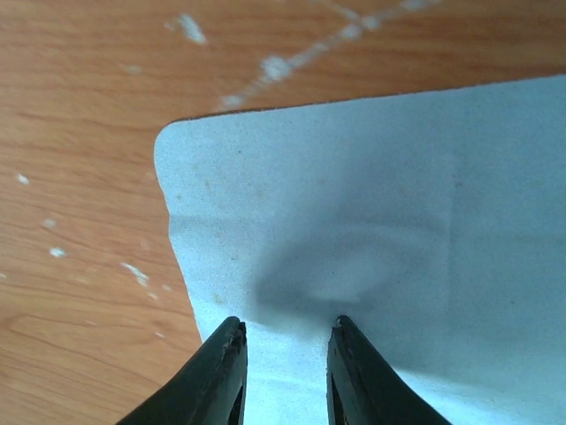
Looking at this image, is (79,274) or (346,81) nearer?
(346,81)

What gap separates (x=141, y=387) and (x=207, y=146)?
0.353ft

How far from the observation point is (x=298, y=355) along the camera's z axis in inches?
4.08

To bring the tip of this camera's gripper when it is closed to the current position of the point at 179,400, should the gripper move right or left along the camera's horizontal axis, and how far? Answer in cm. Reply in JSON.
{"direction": "left", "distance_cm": 1.8}

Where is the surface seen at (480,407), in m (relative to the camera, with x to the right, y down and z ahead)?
(0.053, 0.053, 0.091)

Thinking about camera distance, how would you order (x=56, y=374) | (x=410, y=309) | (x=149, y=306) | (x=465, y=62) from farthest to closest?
1. (x=56, y=374)
2. (x=149, y=306)
3. (x=410, y=309)
4. (x=465, y=62)

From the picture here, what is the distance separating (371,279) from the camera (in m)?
0.086

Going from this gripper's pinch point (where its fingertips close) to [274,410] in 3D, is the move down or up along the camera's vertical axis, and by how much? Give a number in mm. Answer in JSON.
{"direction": "down", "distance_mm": 35}

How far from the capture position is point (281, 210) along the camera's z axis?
3.41 inches

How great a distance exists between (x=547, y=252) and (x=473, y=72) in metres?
0.040

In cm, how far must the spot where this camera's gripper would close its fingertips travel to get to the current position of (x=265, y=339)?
1.3

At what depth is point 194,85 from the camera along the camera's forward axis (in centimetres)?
8.1

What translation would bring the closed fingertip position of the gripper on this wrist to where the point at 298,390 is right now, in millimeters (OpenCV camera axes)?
(4, 24, 14)

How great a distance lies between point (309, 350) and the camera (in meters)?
0.102

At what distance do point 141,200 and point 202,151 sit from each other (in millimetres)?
27

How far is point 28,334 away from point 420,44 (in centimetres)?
18.2

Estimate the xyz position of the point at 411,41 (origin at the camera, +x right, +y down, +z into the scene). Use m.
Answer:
(0.024, -0.032, 0.064)

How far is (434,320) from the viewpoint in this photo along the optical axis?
85 mm

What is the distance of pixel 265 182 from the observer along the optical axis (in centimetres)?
8.5

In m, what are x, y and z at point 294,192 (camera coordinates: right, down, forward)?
(0.003, -0.004, 0.084)

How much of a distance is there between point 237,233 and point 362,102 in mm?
46

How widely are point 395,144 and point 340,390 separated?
5.9cm

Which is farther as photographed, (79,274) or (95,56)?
(79,274)

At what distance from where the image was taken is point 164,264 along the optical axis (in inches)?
4.21

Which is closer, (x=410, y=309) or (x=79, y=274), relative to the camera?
(x=410, y=309)

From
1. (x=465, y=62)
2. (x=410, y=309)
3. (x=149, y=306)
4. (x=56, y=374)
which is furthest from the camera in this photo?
(x=56, y=374)

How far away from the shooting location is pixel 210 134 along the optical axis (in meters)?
0.085
